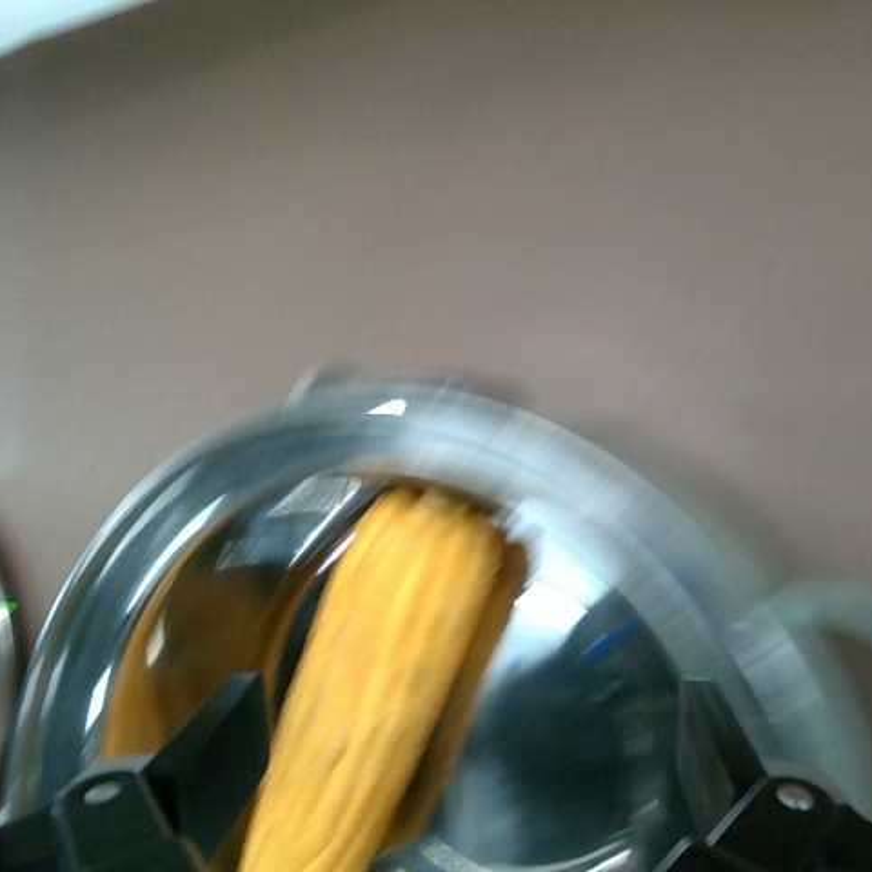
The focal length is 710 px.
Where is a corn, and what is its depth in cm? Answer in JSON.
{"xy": [415, 609], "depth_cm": 19.0}
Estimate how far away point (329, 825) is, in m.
0.185
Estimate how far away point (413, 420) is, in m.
0.194
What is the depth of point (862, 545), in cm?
26.5
